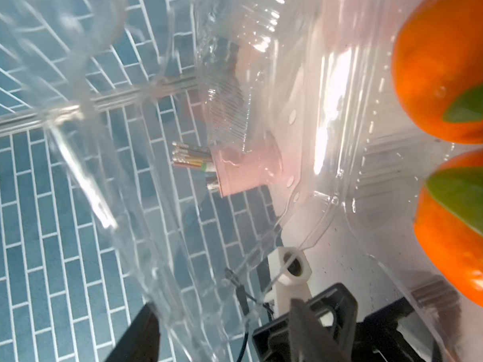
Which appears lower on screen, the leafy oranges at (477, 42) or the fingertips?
the fingertips
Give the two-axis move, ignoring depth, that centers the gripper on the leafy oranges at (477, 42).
0.073 m right and 0.081 m up
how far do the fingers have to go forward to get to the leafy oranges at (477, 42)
approximately 0.020 m
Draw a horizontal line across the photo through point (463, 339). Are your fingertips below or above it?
above
